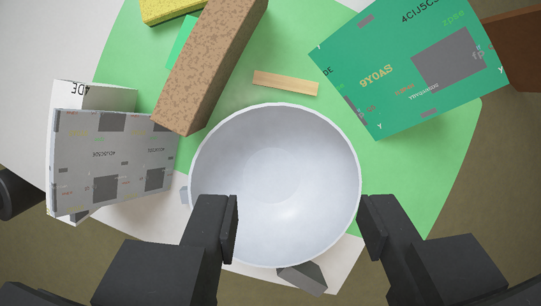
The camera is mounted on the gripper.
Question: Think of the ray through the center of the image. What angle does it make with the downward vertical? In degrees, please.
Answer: 11

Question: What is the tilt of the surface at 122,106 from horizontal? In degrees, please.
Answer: 90

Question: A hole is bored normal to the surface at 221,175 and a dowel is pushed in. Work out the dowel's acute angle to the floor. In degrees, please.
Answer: 46

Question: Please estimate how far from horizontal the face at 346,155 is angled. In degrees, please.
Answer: 75

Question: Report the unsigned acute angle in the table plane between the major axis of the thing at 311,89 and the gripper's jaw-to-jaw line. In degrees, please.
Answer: 10

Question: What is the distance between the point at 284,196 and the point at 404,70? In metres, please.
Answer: 0.21

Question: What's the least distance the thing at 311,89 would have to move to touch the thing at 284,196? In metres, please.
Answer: 0.04

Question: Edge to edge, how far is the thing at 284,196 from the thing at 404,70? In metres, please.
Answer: 0.06

